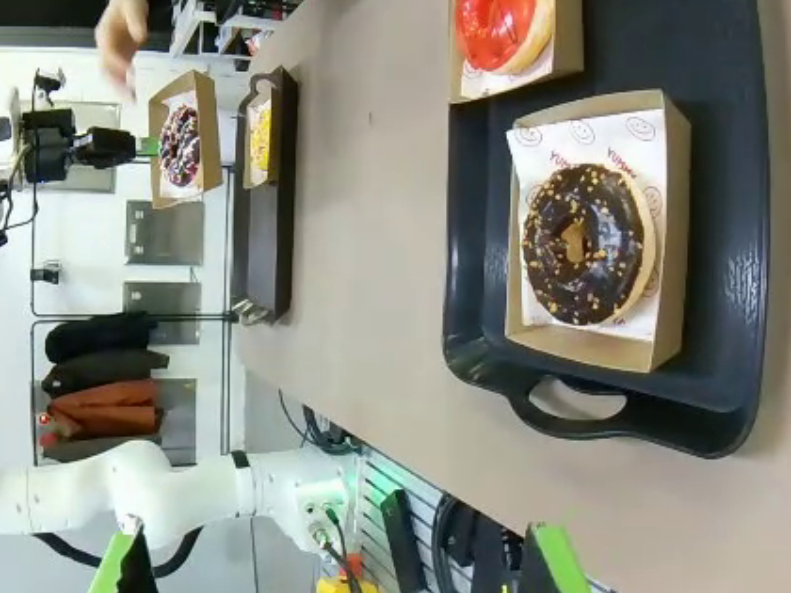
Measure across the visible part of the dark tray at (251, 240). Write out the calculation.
Actual size ≈ 39.2 cm
Edge pixels: (260, 318), (267, 74)
Size in the image = √((267 − 260)² + (318 − 74)²) = 244 px
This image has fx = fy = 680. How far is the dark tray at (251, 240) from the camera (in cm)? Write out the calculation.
Depth = focal length × actual size ÷ size in the image = 680 × 39.2 ÷ 244 = 109.2 cm
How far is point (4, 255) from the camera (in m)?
4.14
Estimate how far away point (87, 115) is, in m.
4.18
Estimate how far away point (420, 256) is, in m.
0.62
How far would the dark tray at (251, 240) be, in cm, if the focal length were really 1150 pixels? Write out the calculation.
Depth = focal length × actual size ÷ size in the image = 1150 × 39.2 ÷ 244 = 184.8 cm
